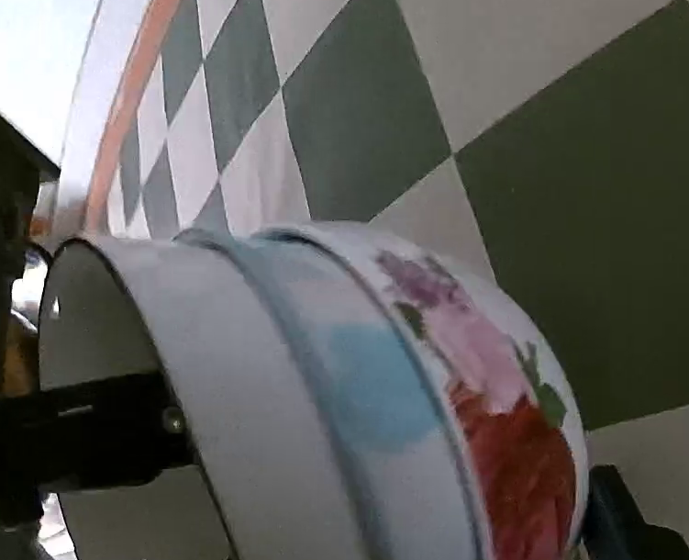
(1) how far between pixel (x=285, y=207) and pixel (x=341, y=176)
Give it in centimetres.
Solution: 4.1
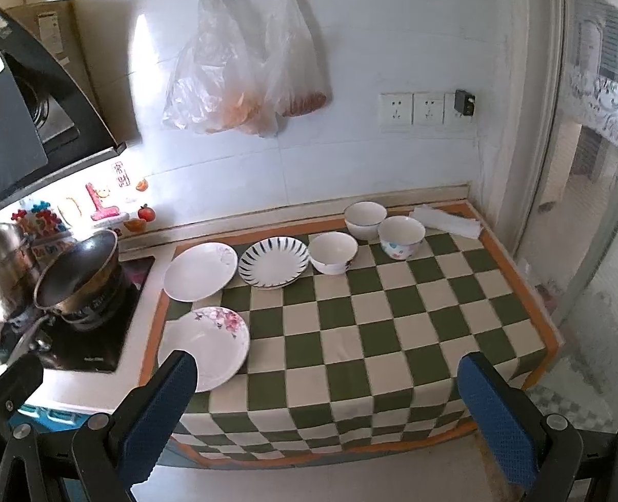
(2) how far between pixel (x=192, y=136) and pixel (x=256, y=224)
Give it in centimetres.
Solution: 31.8
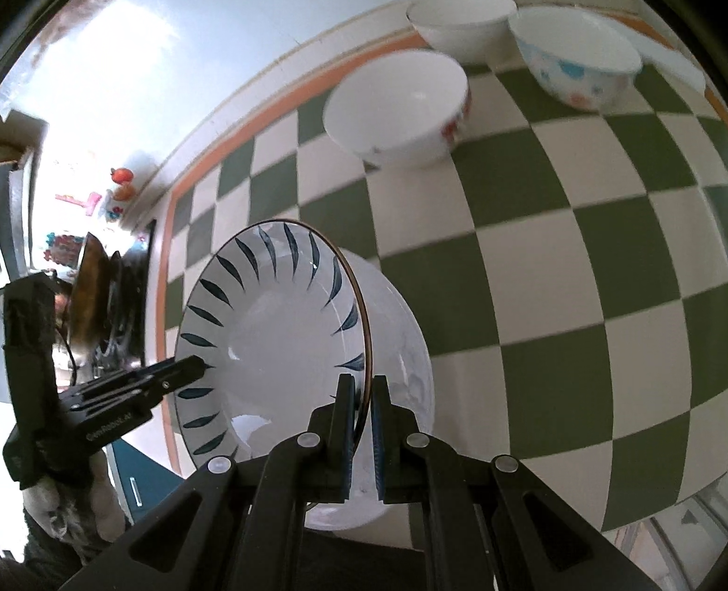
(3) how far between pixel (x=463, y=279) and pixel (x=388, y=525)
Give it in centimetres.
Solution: 19.4
